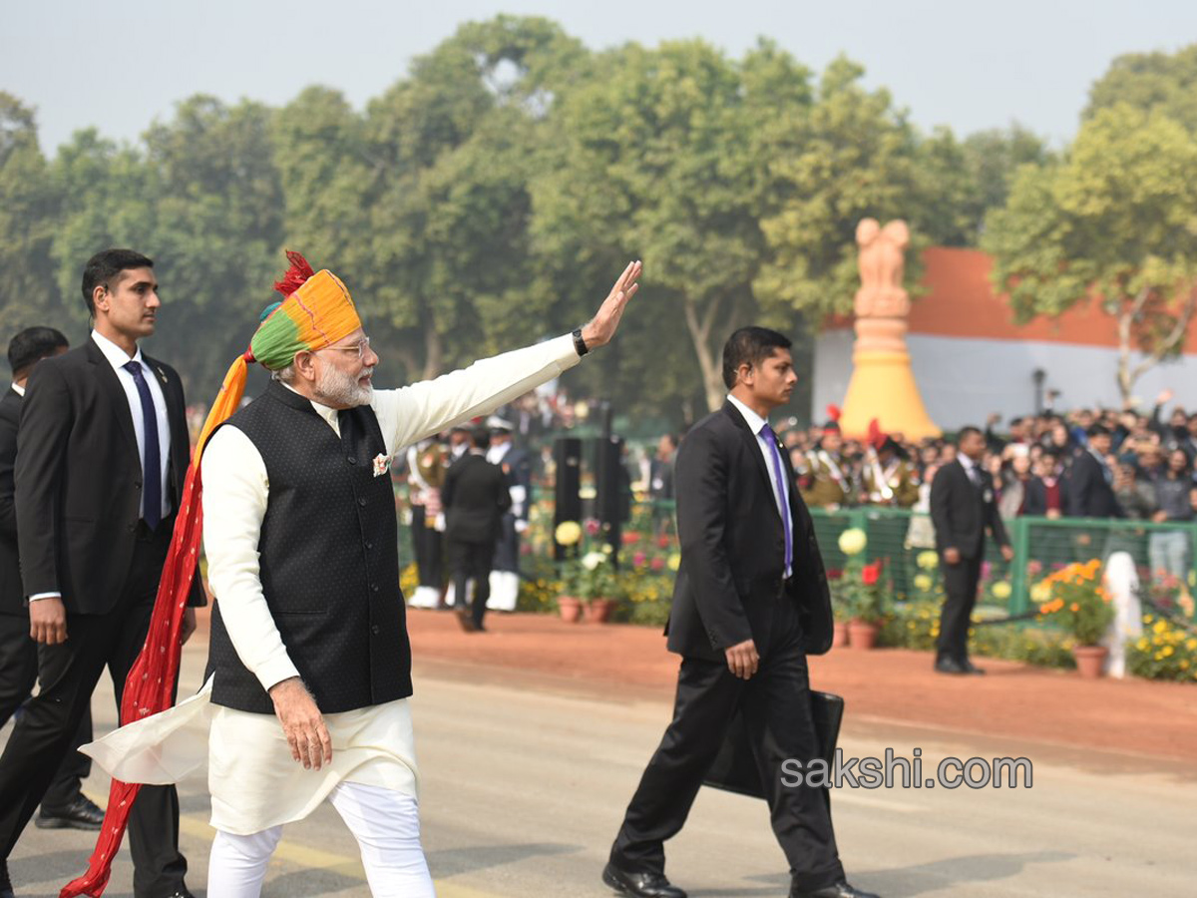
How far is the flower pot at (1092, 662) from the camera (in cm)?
1318.8
